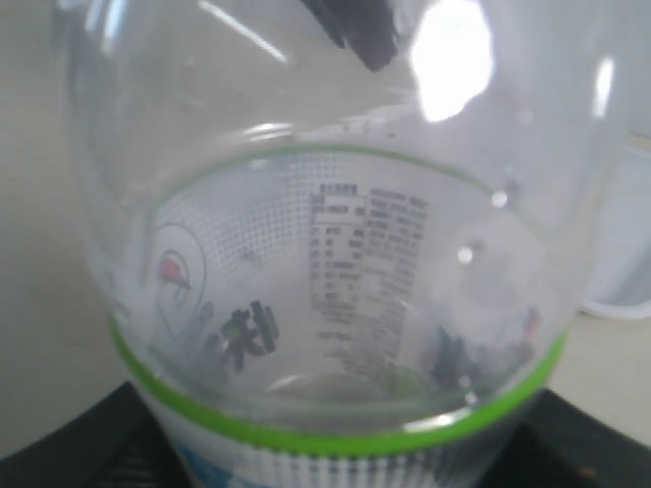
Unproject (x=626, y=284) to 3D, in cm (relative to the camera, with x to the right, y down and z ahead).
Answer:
(15.4, 3.1, 25.8)

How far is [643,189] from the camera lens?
32.7 cm

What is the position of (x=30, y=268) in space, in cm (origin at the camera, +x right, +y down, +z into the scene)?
(-15.8, 2.4, 27.3)

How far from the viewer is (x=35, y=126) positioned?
0.407m

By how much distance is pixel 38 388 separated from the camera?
8.39 inches

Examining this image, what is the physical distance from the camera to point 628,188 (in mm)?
328

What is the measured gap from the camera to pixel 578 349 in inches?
8.93

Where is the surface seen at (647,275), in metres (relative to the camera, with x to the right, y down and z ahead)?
(0.168, 0.027, 0.264)

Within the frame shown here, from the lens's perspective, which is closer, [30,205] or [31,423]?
[31,423]

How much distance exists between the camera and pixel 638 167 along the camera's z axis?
1.142 feet

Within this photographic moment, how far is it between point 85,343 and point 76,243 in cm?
7.9

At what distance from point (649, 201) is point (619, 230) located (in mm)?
43

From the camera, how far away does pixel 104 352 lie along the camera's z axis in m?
0.228

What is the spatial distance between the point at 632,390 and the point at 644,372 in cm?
1.3

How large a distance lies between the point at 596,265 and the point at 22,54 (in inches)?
21.54

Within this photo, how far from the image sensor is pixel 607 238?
287 millimetres

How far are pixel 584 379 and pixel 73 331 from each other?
229mm

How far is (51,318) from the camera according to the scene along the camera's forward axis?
0.802 ft

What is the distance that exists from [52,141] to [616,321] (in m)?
0.392
